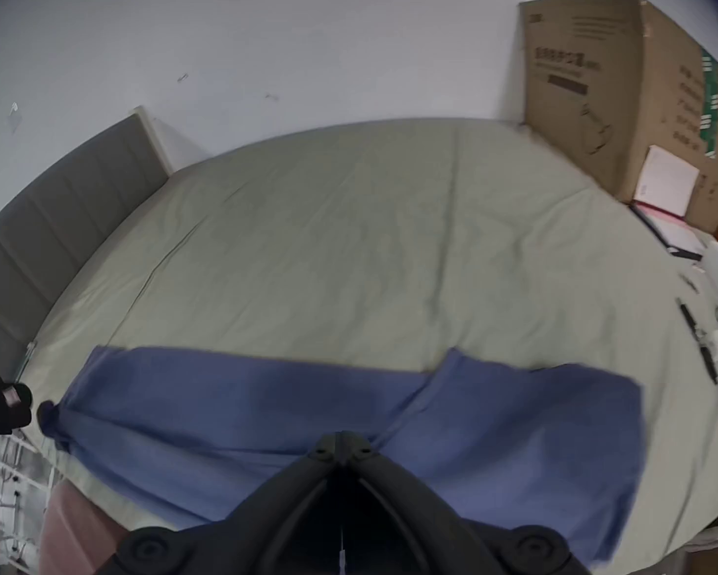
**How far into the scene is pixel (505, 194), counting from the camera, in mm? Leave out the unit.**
438

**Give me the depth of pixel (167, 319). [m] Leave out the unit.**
0.335

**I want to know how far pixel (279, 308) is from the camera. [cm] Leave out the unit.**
31.6

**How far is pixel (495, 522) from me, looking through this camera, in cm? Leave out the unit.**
12.2

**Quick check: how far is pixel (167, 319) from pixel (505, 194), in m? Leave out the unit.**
0.579

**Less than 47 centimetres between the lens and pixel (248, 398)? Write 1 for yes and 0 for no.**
1

